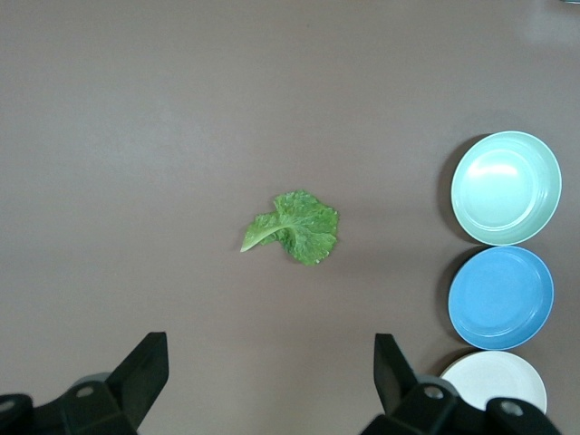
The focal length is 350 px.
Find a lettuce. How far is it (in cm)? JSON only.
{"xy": [303, 224], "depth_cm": 59.8}
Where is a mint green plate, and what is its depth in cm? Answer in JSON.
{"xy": [506, 185], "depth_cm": 61.9}
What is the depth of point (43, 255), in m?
0.597
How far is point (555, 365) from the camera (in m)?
0.682
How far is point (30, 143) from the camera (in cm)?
57.0
